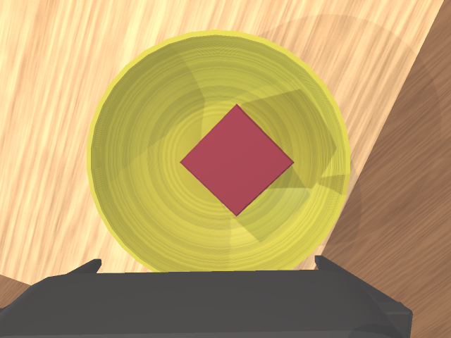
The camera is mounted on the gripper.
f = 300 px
How far to go forward till I'm level with the block? Report lengths in centimeters.
Close to 4.1cm.

What is the lateral distance, with direction, from the gripper tips to the block? Report lengths in centimeters.
I'd say 1.6cm to the right.

Are the gripper and the bowl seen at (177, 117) aligned to within 4cm? Return a boolean.
False

